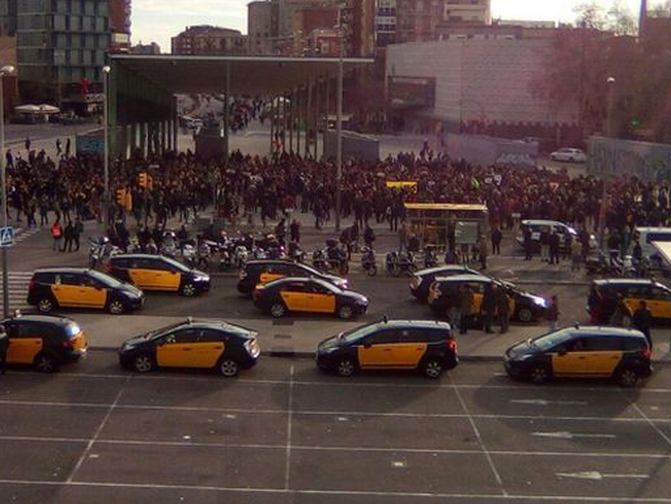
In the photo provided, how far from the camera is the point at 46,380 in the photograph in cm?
1993

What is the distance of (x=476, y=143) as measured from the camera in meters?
60.1

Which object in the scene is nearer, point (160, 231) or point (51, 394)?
point (51, 394)

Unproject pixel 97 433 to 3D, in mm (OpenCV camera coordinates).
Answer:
(-4027, 3073, 16775)

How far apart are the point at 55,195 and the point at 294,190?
1004cm

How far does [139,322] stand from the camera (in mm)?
24583

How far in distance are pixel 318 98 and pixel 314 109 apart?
5.06 m

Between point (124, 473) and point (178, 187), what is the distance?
25914 millimetres

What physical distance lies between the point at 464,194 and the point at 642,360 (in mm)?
20472

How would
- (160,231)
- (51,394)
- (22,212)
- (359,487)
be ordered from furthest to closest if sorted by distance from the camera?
1. (22,212)
2. (160,231)
3. (51,394)
4. (359,487)

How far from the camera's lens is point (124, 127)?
5531 centimetres

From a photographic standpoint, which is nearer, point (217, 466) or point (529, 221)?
point (217, 466)

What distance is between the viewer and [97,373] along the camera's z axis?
20.5 metres

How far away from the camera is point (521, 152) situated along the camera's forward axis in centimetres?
5562

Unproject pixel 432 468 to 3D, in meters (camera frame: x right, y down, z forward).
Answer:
(1.48, 3.33, 15.70)

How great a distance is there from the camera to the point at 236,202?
134 feet

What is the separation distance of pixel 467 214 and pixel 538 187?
7.92m

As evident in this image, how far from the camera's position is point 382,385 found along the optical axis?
2034 cm

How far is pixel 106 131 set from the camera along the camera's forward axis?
38781mm

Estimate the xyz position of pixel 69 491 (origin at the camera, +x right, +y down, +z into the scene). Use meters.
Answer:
(-3.82, 3.44, 14.28)

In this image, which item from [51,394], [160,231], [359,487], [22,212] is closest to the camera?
[359,487]

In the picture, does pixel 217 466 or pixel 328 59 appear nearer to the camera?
pixel 217 466

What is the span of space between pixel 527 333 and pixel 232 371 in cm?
809
